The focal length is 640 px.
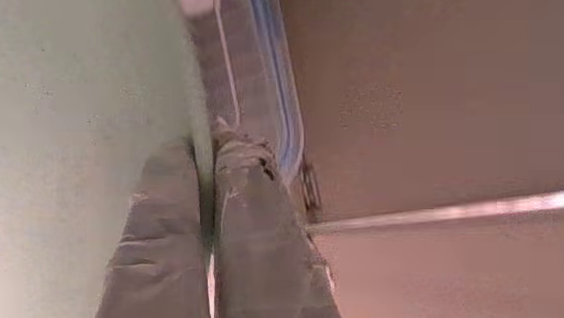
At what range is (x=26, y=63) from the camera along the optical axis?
0.148 m

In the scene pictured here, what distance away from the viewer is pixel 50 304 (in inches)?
6.19

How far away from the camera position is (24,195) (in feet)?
0.508

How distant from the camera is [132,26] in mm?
137

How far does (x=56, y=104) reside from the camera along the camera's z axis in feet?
0.487

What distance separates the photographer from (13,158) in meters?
0.154
